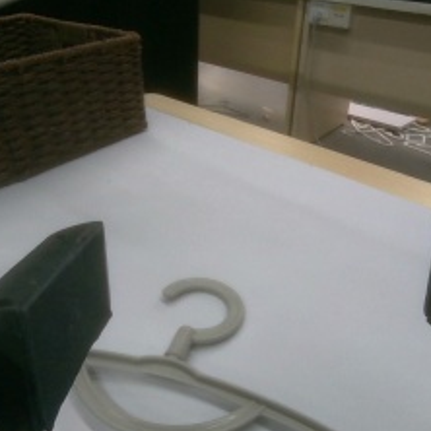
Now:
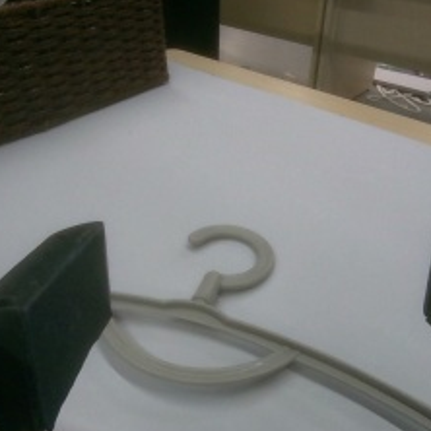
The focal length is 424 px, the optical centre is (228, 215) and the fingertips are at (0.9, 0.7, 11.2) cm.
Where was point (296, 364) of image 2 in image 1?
[262, 418]
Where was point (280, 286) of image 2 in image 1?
[250, 339]
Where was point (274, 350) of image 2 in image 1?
[242, 405]
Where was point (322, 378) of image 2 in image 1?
out of view
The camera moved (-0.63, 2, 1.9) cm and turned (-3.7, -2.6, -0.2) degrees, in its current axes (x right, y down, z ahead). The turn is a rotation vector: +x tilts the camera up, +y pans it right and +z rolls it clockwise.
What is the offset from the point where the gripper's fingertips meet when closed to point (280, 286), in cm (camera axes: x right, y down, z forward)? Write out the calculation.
Match in image 1: (250, 339)
Lens distortion: small
Corrected for the turn = (250, 339) rotated by (3.7, 2.6, 0.2) degrees = (268, 310)
Parallax in y = 310 - 286 = 24 px
Pixels from centre = 310 - 215 = 95 px
Depth = (focal length × move down - pixels from centre × move ahead) / parallax = (424 × 2 - 95 × 1.9) / 24 = (848 - 180.5) / 24 = 667.5 / 24 = 27.8 cm
Right of the camera = (x - centre x) × depth / focal length = (280 - 228) × 27.8 / 424 = 3.4 cm
Down from the camera = (y - centre y) × depth / focal length = (286 - 215) × 27.8 / 424 = 4.7 cm
From the fingertips = (right, down, depth) - fingertips = (3.4, 4.7, 27.8) - (0.9, 0.7, 11.2) = (2.5, 4.0, 16.6) cm
Between the fingers? no
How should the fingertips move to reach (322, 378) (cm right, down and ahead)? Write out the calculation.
Match in image 1: out of view, so can't triangulate
Depth ≈ 21.6 cm
Right of the camera = (x - centre x) × depth / focal length = (322 - 228) × 21.6 / 424 = 4.8 cm
Down from the camera = (y - centre y) × depth / focal length = (378 - 215) × 21.6 / 424 = 8.3 cm
From the fingertips = (right, down, depth) - fingertips = (4.8, 8.3, 21.6) - (0.9, 0.7, 11.2) = (3.9, 7.6, 10.4) cm
Between the fingers? no
